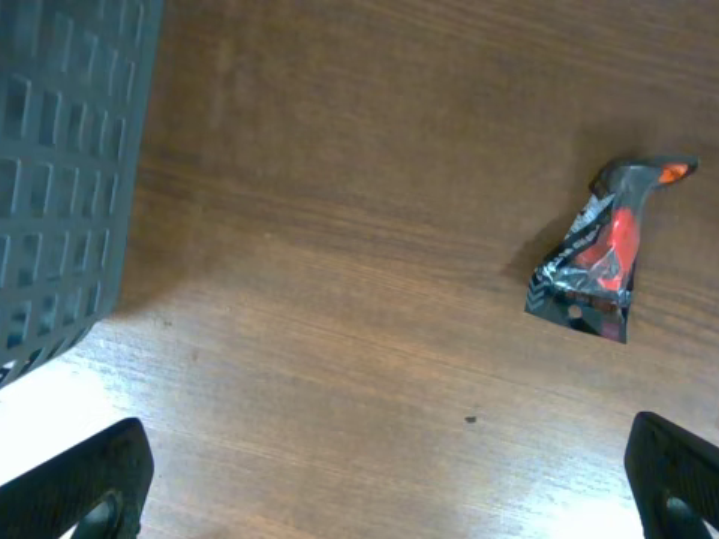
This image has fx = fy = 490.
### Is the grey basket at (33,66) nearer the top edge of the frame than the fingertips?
yes

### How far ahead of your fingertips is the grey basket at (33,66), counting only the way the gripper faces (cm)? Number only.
17.3

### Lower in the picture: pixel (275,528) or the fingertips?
pixel (275,528)

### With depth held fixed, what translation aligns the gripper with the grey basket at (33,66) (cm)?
left 16.8, up 5.9

